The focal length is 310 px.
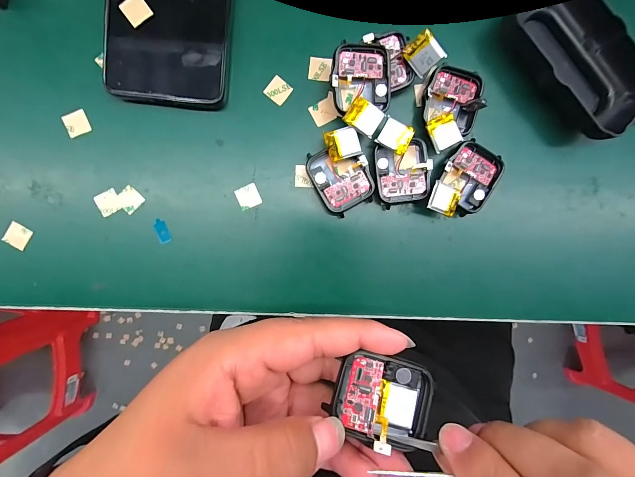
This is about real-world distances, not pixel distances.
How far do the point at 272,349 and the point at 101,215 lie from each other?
16.8 cm

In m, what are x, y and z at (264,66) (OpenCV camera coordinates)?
(-0.037, -0.119, 0.216)

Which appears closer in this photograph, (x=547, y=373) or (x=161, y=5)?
(x=161, y=5)

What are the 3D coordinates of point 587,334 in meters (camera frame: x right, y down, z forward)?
(0.760, 0.269, 0.879)

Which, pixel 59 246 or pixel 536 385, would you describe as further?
pixel 536 385

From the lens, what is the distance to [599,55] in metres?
0.216

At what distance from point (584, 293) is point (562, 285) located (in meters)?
0.017

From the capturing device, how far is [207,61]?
0.672 ft

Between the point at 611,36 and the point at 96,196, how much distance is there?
0.364 meters

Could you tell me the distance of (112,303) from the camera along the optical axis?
21.6 centimetres

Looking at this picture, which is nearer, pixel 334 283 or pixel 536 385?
pixel 334 283

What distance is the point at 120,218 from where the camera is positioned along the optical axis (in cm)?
21.8

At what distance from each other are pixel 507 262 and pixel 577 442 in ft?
0.453

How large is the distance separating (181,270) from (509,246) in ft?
0.789

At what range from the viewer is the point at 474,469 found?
117 mm

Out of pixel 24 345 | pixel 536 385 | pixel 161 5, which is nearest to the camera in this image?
pixel 161 5

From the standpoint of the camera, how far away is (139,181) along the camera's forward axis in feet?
0.711

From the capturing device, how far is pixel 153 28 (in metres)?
0.203

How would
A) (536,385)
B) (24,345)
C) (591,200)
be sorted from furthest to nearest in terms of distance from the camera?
(536,385), (24,345), (591,200)

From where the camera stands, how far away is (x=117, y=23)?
201 millimetres

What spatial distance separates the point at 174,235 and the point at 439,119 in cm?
19.9

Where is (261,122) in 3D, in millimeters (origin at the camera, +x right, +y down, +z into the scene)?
(-39, -81, 219)

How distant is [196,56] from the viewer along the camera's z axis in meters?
0.203
